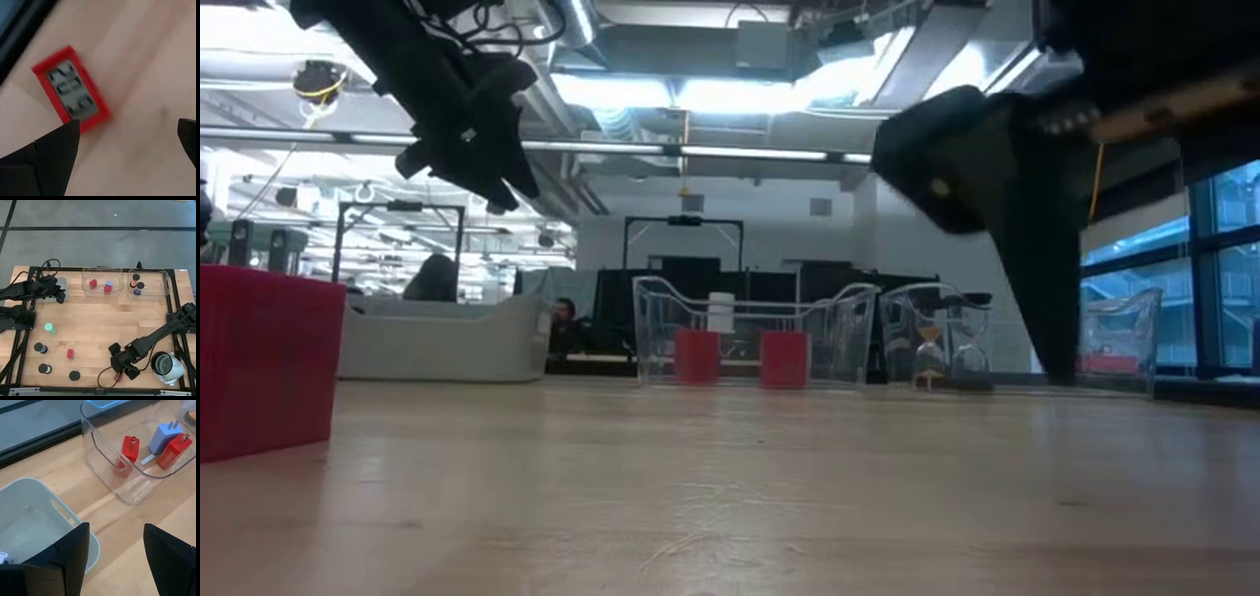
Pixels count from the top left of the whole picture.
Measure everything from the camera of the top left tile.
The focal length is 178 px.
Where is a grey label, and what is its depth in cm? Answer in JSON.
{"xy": [72, 98], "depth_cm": 13.2}
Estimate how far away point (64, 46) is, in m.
0.15
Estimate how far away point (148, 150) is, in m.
0.14
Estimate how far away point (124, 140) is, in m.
0.14
